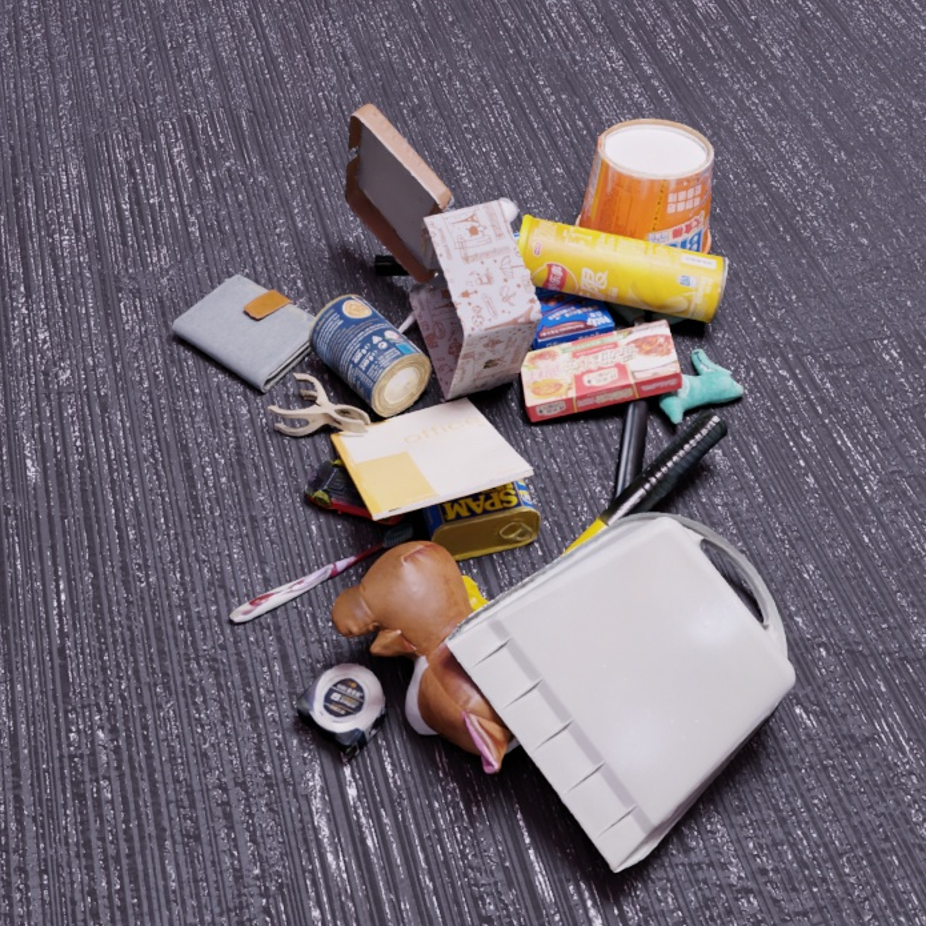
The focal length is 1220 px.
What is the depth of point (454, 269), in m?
1.141
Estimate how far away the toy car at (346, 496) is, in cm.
115.3
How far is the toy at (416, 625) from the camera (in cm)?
100.2
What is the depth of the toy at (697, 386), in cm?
122.1
